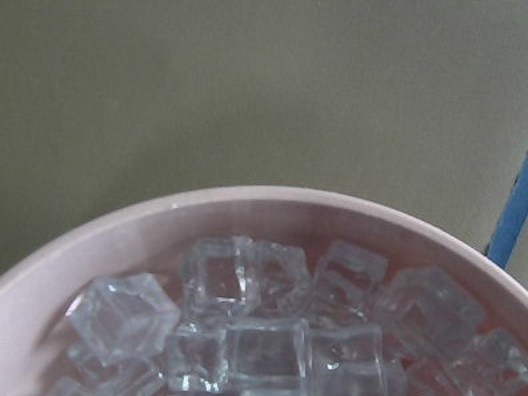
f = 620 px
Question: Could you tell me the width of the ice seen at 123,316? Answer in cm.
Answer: 2.8 centimeters

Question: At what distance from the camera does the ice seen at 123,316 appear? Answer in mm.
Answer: Looks like 193 millimeters.

